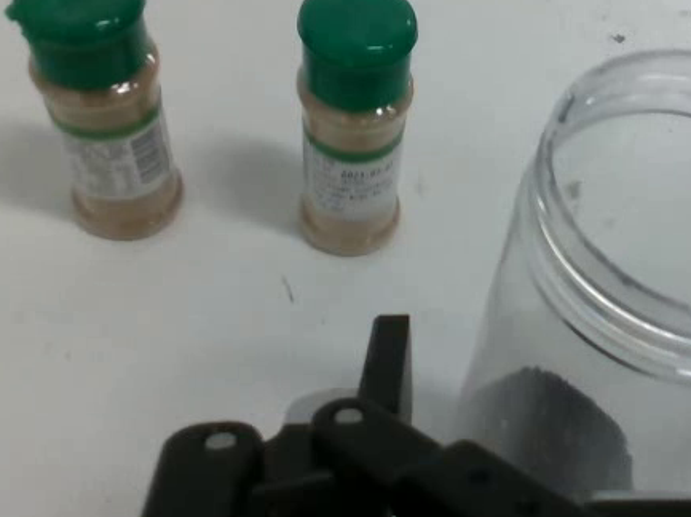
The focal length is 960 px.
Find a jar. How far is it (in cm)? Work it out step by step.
Location: (77, 7)
Endpoints: (49, 113), (156, 77)
Span in the image = sqrt((156 - 49)^2 + (113 - 77)^2) = 113 px
True span ≈ 3.4 cm
Distance from the camera = focal length * true span / span in the image = 960 * 3.4 / 113 = 28.9 cm
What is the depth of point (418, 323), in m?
0.35
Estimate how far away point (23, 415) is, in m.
0.31
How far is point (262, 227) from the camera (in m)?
0.36
